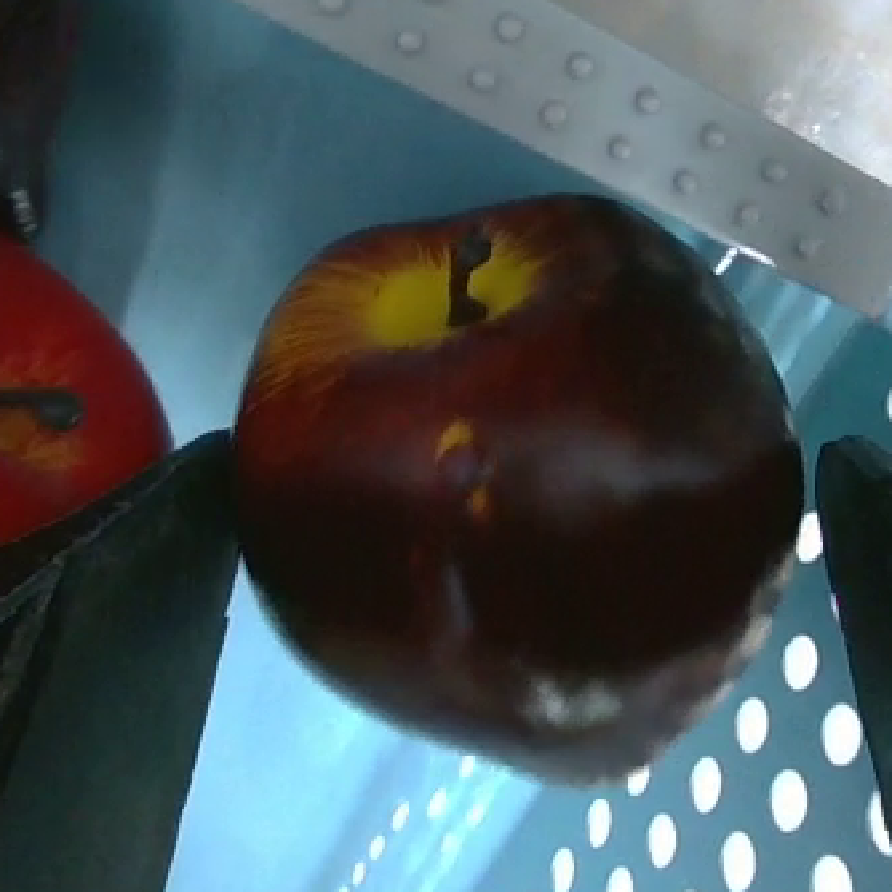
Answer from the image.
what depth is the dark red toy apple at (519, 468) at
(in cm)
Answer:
I'd estimate 10.7 cm.
